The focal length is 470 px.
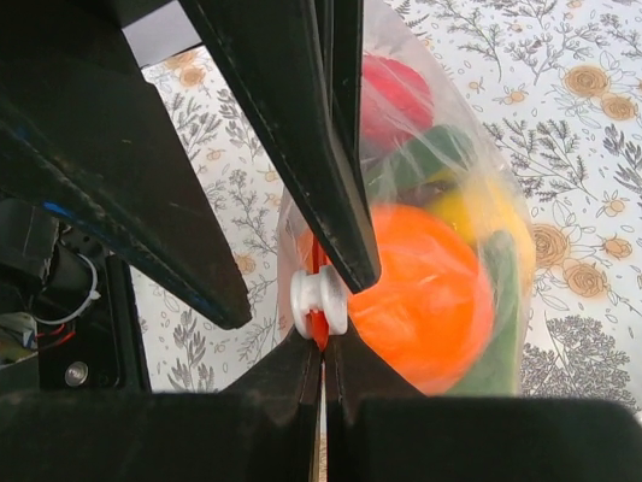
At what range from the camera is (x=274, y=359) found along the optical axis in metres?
0.095

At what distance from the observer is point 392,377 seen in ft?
0.280

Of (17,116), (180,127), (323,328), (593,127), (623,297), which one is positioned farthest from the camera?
(180,127)

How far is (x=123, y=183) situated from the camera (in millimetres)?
86

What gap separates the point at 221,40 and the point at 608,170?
42.2 cm

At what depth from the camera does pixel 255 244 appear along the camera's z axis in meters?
0.421

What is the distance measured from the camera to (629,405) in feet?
1.030

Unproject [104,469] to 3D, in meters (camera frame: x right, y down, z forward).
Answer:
(-0.014, 0.015, 0.030)

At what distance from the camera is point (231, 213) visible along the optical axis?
440mm

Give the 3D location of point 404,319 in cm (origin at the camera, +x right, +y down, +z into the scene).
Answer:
(2.7, 2.6, 15.3)

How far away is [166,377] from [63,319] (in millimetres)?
105

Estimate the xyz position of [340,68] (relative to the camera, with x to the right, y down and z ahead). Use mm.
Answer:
(4, -39, 106)

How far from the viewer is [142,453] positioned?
0.031m

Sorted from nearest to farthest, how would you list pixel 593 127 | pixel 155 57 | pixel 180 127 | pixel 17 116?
pixel 17 116
pixel 593 127
pixel 180 127
pixel 155 57

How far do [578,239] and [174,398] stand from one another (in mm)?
403

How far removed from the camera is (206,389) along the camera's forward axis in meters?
0.368

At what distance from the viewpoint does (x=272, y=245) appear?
1.372 ft

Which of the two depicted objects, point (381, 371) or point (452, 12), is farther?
point (452, 12)

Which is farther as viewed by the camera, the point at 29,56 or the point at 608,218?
the point at 608,218

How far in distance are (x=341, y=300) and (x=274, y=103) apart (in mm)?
52

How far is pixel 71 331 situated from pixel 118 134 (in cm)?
37.1
